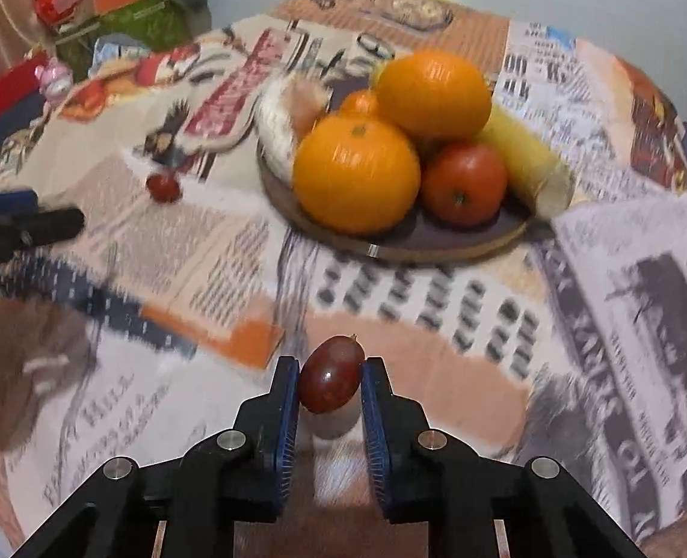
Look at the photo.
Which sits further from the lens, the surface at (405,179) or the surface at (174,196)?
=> The surface at (174,196)
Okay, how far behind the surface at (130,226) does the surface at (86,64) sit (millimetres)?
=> 825 millimetres
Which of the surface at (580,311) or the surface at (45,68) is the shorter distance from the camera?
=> The surface at (580,311)
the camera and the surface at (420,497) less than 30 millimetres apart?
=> Nope
